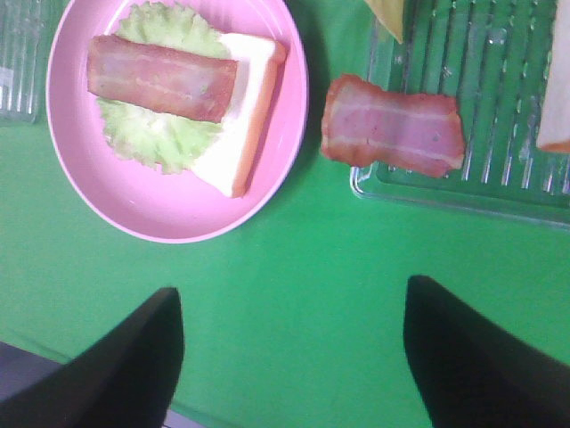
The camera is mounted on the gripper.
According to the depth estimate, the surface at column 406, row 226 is 29.2 centimetres from the camera.
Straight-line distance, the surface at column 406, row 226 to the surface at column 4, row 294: 36.8 centimetres.
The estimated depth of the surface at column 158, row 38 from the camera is 31.1 centimetres.
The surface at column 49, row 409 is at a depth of 6.7 centimetres.
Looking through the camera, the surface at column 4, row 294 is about 41.5 centimetres away.
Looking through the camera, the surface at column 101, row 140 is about 35.4 centimetres away.
